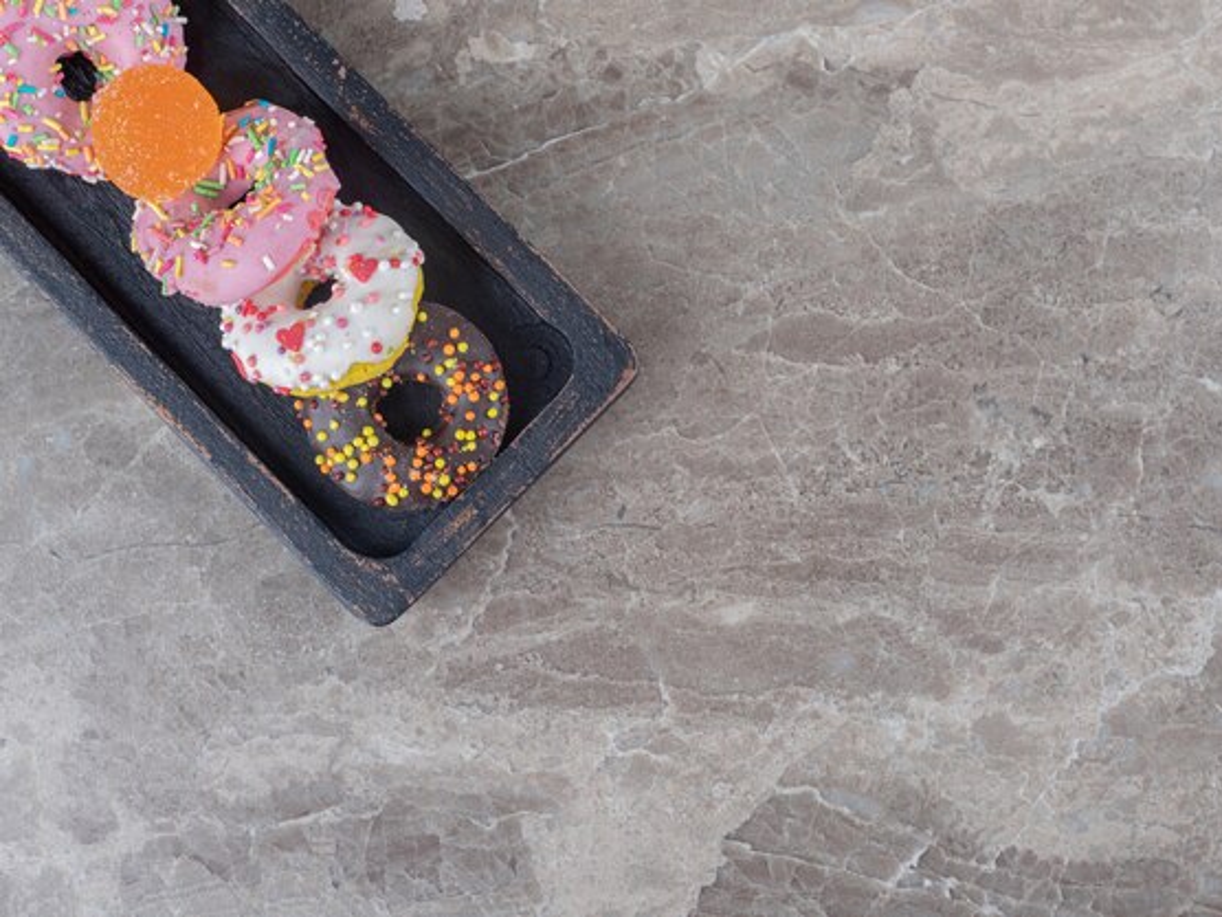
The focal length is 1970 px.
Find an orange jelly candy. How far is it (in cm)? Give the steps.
Position in the image: (157, 133)
Edge pixels: (141, 67), (170, 199)
Size in the image = √((170 - 141)² + (199 - 67)²) = 135 px
Real size ≈ 3.7 cm
Distance from the camera = focal length · real size / size in the image = 1970 · 3.7 / 135 = 54.0 cm
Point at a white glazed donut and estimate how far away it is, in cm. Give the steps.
Position in the image: (337, 319)
Edge pixels: (247, 379), (414, 240)
Size in the image = √((414 - 247)² + (379 - 240)²) = 217 px
Real size ≈ 6.1 cm
Distance from the camera = focal length · real size / size in the image = 1970 · 6.1 / 217 = 55.4 cm
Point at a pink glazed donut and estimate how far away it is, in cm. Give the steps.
Position in the image: (249, 225)
Edge pixels: (163, 291), (319, 133)
Size in the image = √((319 - 163)² + (291 - 133)²) = 222 px
Real size ≈ 6.2 cm
Distance from the camera = focal length · real size / size in the image = 1970 · 6.2 / 222 = 55.0 cm
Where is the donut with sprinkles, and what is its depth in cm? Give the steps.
Position in the image: (434, 445)
Edge pixels: (337, 482), (495, 357)
Size in the image = √((495 - 337)² + (482 - 357)²) = 201 px
Real size ≈ 5.8 cm
Distance from the camera = focal length · real size / size in the image = 1970 · 5.8 / 201 = 56.8 cm
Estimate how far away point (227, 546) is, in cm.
61.5
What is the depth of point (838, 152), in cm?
60.0
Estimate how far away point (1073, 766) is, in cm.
60.1
